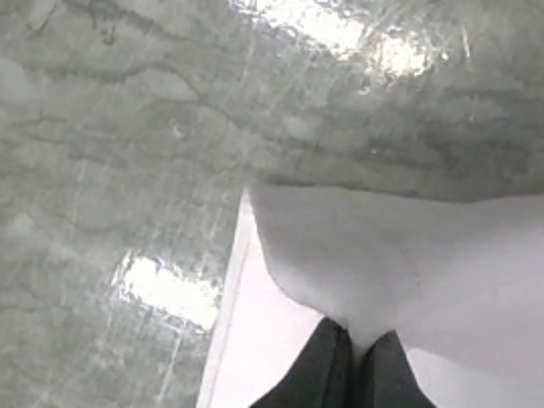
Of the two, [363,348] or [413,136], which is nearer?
[363,348]

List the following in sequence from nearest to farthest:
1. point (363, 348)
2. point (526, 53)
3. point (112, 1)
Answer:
point (363, 348) < point (526, 53) < point (112, 1)

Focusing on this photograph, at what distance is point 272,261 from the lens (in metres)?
0.222

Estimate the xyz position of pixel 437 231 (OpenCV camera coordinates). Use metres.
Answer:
(0.047, 0.008, 0.221)

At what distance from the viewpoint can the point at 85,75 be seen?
244mm

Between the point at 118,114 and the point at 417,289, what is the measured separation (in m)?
0.102

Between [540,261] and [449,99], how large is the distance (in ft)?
0.172

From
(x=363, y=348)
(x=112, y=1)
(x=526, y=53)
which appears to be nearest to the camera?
(x=363, y=348)

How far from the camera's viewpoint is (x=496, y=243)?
21.5 centimetres

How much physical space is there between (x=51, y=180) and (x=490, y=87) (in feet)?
0.436

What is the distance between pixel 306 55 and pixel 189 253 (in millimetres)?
69

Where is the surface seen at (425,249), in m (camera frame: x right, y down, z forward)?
(0.043, 0.013, 0.219)

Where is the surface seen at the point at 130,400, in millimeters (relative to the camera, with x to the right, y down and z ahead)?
(-44, 62, 255)

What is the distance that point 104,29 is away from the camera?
241 millimetres

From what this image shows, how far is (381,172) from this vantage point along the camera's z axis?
0.229 m

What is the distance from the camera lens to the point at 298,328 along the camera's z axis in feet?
0.785

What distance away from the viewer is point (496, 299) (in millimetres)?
215

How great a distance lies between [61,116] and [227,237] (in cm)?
6.0

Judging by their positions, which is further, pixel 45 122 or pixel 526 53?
pixel 45 122

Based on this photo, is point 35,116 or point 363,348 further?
point 35,116

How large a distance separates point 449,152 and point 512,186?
2.1 cm

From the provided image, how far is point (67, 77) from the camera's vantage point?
24.5cm

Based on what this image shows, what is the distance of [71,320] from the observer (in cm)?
25.5
